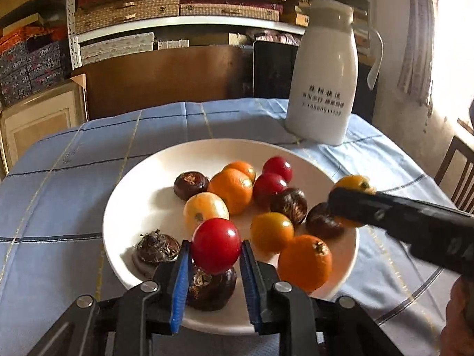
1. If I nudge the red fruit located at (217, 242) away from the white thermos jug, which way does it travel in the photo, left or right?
left
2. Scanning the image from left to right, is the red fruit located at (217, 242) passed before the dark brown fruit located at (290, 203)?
yes
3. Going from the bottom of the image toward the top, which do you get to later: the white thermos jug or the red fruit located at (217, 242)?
the white thermos jug
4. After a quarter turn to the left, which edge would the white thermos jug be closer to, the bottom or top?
top
